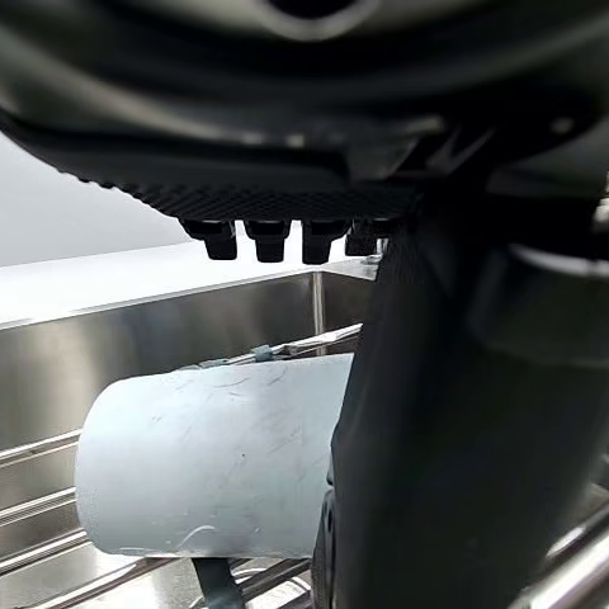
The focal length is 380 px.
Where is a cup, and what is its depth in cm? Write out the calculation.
Position in the image: (212, 471)
Edges: (211, 557), (213, 368)
Span in the image = √((213 − 211)² + (557 − 368)²) = 189 px
Real span ≈ 6.4 cm
Depth = focal length × real span ÷ span in the image = 380 × 6.4 ÷ 189 = 12.9 cm
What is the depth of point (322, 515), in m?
0.116
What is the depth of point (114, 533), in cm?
13.4
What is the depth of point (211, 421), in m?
0.131
